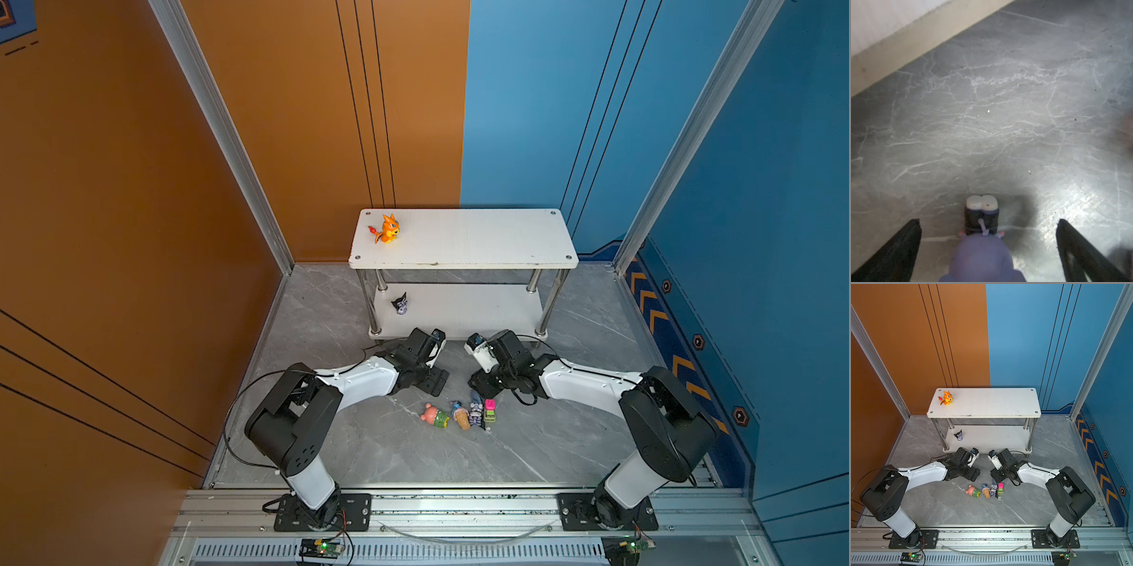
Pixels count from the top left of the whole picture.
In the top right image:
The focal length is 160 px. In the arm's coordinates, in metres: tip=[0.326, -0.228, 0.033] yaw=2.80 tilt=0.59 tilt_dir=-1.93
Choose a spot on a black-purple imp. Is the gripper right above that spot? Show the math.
Black-purple imp: at (980, 254)
Spot straight below the gripper: (986, 229)
Error right in the image ≈ -0.003 m
Error up in the image ≈ -0.006 m
Image right, in the arm's axes = (cos(yaw), sin(yaw)) = (cos(2.80), sin(2.80)) = (-0.942, 0.335)
Image up, in the arm's axes = (-sin(yaw), cos(yaw)) = (-0.335, -0.942)
Move = error right × image right + error up × image up = -0.003 × (-0.942, 0.335) + (-0.006) × (-0.335, -0.942) = (0.005, 0.005) m
Target = tip + move = (0.326, -0.228) + (0.005, 0.005) = (0.331, -0.223) m
Distance to move = √(0.005² + 0.005²) = 0.007 m
Lined up (within 0.02 m)? 0.007 < 0.02, so yes
